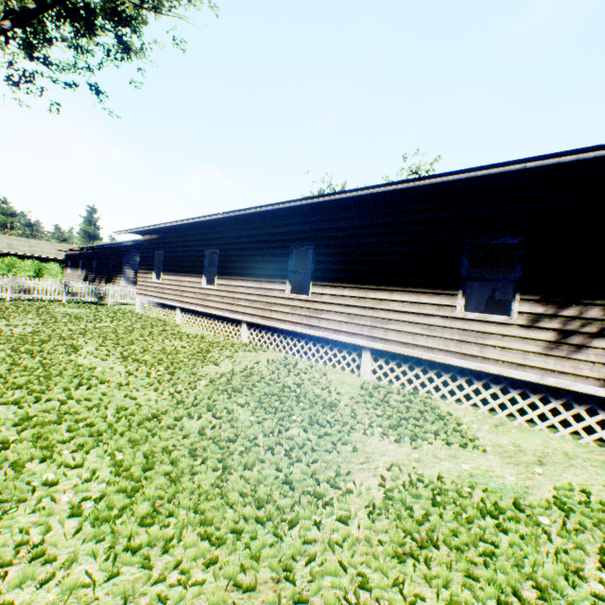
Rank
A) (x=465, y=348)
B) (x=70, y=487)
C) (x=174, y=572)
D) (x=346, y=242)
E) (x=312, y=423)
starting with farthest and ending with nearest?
(x=346, y=242)
(x=465, y=348)
(x=312, y=423)
(x=70, y=487)
(x=174, y=572)

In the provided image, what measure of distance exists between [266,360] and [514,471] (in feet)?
19.6

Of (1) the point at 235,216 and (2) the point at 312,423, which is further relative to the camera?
(1) the point at 235,216

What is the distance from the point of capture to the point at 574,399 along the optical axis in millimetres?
5137

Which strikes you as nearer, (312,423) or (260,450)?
(260,450)

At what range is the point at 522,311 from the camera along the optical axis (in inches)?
220

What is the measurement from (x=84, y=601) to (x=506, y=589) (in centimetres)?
283

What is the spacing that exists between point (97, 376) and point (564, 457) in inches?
312

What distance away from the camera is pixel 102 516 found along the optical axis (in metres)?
2.48

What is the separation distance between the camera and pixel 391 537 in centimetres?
253

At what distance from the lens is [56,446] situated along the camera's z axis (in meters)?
3.45

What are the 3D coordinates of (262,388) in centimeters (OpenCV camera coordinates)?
(-82, 175, 617)

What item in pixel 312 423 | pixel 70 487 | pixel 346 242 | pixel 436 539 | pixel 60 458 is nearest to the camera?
pixel 436 539

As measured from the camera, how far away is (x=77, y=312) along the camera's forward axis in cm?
1502

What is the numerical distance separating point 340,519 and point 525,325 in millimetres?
4935

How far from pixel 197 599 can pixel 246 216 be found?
947 cm

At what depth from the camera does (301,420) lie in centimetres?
486

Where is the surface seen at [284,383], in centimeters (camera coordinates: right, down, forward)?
(-41, 180, 673)

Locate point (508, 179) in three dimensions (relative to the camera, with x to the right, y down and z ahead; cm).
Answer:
(365, -219, 536)

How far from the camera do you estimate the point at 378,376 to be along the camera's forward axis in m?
8.03

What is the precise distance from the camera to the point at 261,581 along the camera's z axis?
2105 millimetres

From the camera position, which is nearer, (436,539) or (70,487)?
(436,539)

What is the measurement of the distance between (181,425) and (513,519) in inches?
155
